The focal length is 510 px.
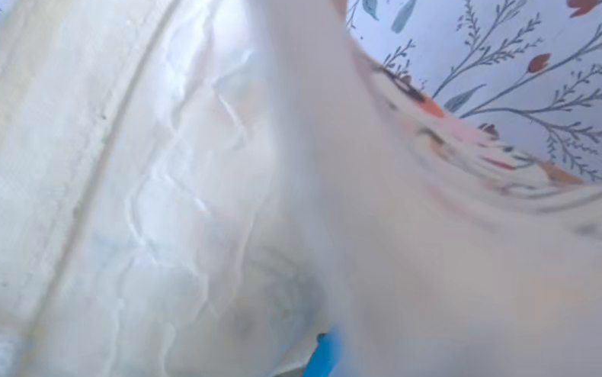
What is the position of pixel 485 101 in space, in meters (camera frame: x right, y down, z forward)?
(0.097, -0.042, 0.273)

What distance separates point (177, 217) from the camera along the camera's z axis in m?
0.130

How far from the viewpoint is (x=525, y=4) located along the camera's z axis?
27.6 centimetres

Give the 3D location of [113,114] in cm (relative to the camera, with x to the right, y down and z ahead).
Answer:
(-4.5, -1.7, 12.3)

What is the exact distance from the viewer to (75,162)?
12.4 cm

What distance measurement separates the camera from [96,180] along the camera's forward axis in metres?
0.125

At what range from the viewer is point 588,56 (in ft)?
0.789

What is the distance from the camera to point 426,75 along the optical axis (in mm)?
310

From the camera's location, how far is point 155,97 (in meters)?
0.124

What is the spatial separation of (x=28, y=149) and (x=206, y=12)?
0.173 feet

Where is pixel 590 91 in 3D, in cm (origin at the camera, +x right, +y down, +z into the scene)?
(13.0, -4.0, 23.4)

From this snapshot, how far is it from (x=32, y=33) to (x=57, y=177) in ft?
0.103

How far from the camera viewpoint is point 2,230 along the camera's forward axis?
122 mm

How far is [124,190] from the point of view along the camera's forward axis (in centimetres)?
12.7
